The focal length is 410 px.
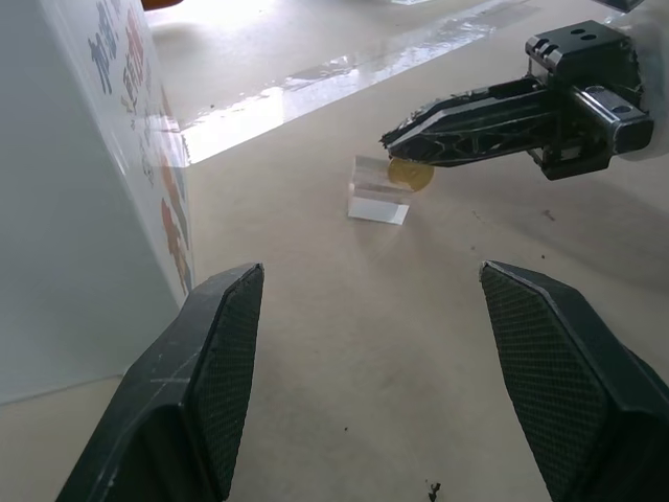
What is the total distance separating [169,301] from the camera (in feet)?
0.401

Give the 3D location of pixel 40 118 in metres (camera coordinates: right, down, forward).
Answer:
(-0.059, -0.027, 0.081)

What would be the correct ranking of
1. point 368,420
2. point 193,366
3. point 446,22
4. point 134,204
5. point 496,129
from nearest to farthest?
point 193,366 < point 134,204 < point 368,420 < point 496,129 < point 446,22

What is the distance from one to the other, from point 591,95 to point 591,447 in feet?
0.510

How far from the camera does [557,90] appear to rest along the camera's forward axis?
0.592ft

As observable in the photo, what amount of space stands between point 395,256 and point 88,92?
0.464ft

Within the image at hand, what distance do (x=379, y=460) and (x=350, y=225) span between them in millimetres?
113

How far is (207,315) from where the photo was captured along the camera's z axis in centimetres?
7.0

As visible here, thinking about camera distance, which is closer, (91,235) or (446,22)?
(91,235)

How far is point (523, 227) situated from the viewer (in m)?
0.212

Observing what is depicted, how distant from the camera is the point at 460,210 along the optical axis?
0.218 meters

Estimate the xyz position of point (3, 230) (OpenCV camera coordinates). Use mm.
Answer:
(-75, -5, 92)

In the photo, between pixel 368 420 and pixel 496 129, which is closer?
pixel 368 420

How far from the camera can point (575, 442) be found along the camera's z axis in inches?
2.54

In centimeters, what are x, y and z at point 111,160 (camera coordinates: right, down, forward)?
(-5.0, -2.0, 9.0)

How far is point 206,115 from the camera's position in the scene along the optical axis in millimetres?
278

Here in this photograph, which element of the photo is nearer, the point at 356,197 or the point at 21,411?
the point at 21,411

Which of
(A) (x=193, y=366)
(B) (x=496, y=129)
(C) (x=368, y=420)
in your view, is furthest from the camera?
(B) (x=496, y=129)

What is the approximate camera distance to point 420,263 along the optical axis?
19.3cm

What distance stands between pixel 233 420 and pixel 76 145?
0.065 m

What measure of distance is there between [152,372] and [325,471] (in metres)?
0.086

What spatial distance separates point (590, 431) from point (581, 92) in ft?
0.519

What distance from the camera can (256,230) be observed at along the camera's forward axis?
0.660 feet
